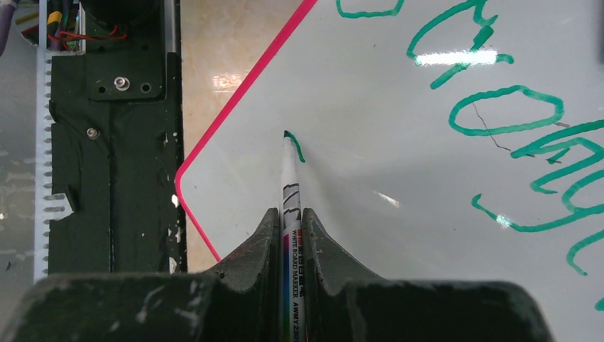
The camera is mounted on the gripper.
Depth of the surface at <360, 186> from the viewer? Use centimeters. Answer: 16.7
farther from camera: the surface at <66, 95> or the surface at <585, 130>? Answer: surface at <66, 95>
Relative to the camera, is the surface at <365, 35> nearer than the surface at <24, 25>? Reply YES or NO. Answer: YES.
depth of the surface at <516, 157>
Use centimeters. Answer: 12.5
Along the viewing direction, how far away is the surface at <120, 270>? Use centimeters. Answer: 27.8
